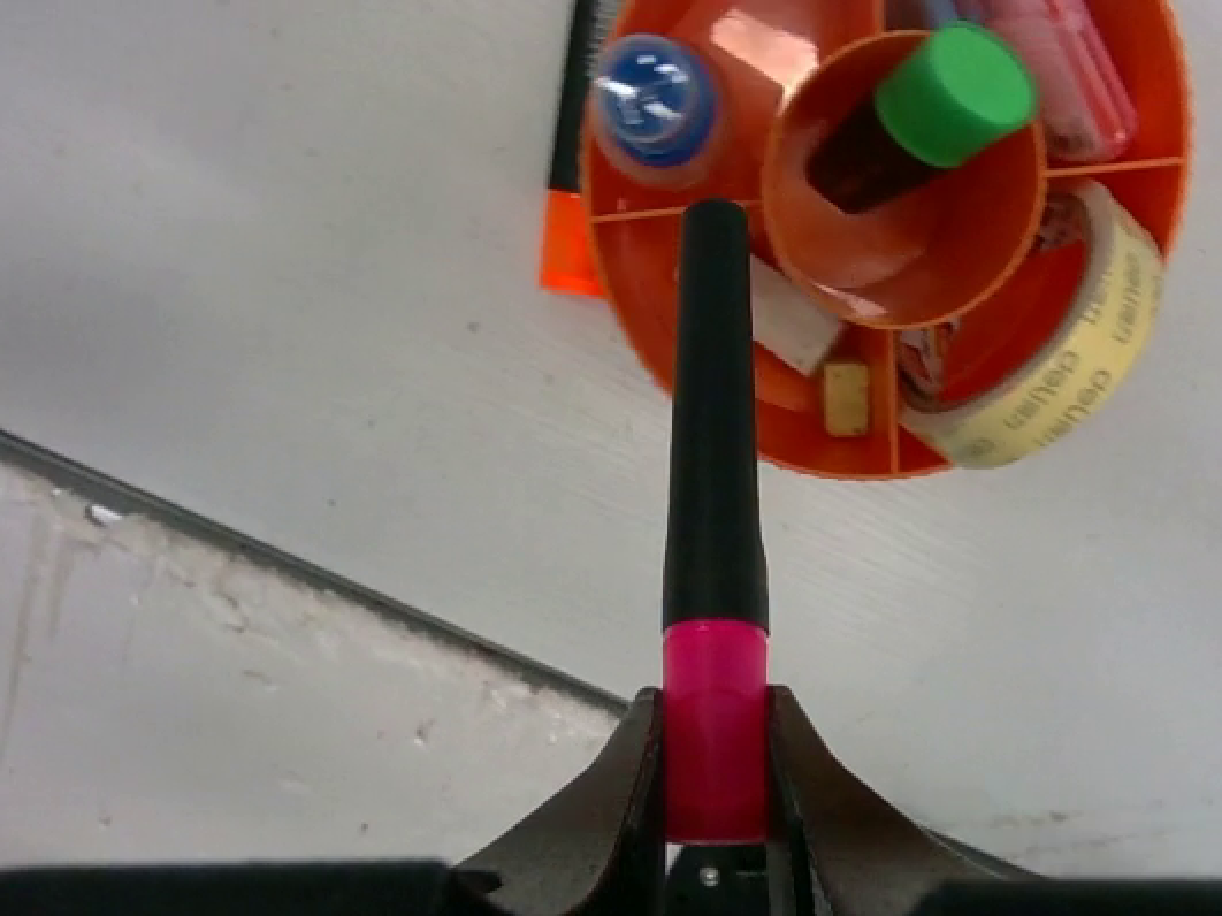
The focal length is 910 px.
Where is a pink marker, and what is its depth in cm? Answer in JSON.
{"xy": [716, 599], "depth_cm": 13.5}
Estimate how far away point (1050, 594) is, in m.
0.363
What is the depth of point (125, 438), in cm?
33.7
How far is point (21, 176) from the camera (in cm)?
30.3
